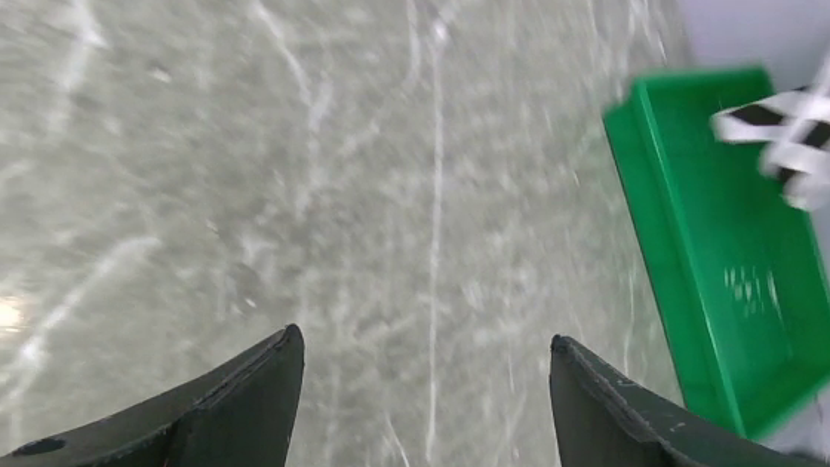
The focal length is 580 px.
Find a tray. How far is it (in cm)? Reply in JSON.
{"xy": [718, 243], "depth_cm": 65.4}
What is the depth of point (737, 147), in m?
0.692
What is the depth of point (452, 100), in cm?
49.5
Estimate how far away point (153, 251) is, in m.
0.356
